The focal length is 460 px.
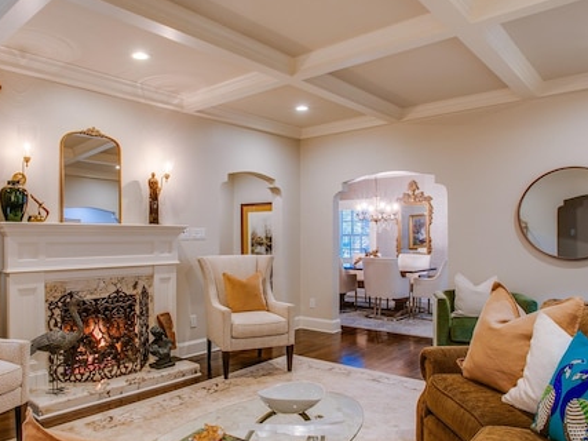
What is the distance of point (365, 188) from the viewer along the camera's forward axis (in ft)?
30.5

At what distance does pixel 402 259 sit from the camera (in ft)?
27.7

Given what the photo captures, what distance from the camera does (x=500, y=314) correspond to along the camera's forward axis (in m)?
2.40

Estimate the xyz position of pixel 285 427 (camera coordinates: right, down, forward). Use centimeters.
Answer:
(-4, 94, 203)

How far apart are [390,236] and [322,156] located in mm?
3545

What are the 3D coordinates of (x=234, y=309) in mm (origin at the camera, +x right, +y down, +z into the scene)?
(-559, 831, 4173)

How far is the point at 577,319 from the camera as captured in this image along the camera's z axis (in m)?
2.12

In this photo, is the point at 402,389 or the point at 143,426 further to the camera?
the point at 402,389

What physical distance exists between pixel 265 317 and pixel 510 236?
2497 mm

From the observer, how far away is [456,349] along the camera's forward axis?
2.66m

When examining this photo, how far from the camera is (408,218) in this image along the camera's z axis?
877 cm

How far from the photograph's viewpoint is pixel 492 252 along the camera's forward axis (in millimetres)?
4713

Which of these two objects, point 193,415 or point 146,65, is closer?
point 193,415

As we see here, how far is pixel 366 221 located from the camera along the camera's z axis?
30.4ft

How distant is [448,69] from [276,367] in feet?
9.64

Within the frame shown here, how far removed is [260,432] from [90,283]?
2266mm

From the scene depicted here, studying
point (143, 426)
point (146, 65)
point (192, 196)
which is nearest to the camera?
point (143, 426)

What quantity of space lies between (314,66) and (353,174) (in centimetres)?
224

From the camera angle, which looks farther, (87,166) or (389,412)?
(87,166)

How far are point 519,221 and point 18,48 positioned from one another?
4501mm

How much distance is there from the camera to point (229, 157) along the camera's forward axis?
16.5 feet

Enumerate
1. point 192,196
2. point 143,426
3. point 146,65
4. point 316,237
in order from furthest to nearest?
point 316,237 > point 192,196 > point 146,65 > point 143,426

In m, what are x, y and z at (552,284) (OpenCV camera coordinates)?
(2.32, 0.59, 4.38)
